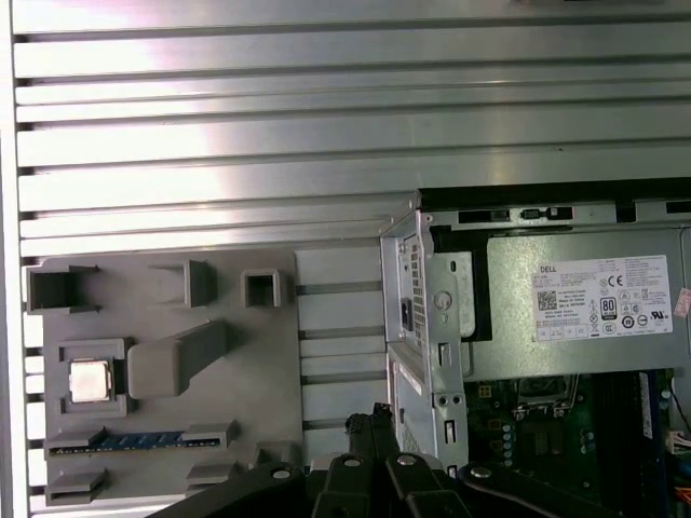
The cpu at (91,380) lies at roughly 35.3 cm from the camera.
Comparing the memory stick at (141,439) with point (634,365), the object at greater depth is the memory stick at (141,439).
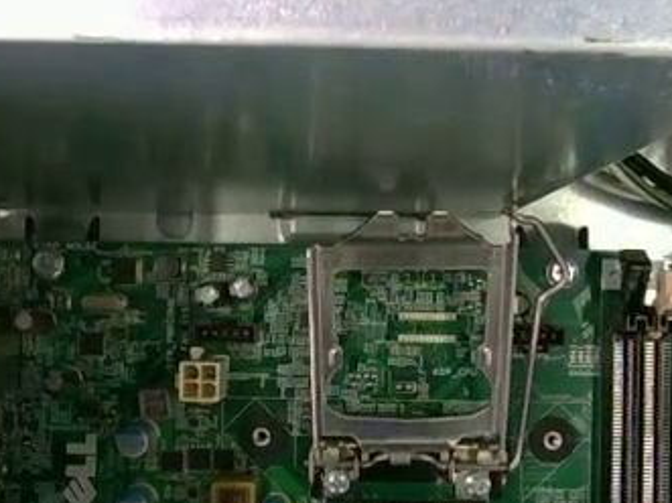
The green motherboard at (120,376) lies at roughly 20.8 cm from the camera.
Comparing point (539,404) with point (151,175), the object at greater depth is point (539,404).
